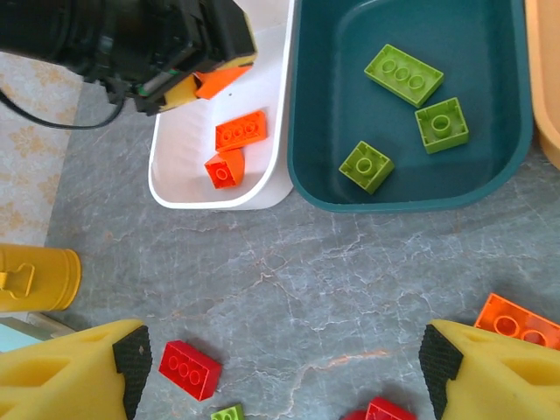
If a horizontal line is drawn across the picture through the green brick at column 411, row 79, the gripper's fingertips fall below it.
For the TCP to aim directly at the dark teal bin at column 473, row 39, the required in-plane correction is 6.3 inches to the right and 2.9 inches up.
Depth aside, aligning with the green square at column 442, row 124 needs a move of 4.9 inches to the right and 0.5 inches up.
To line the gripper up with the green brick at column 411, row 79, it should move 4.3 inches to the right and 1.7 inches up.
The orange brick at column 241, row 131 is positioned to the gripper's left.
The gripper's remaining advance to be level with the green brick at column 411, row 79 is 9.5 inches.
